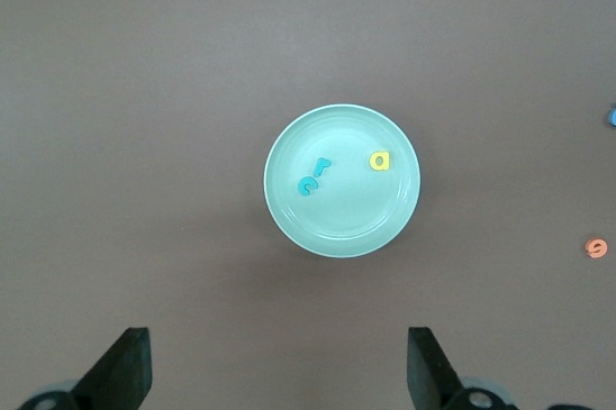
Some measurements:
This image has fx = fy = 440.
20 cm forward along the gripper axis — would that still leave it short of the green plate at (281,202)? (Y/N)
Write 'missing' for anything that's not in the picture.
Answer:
Y
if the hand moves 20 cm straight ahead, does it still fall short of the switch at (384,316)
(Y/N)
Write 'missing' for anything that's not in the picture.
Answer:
missing
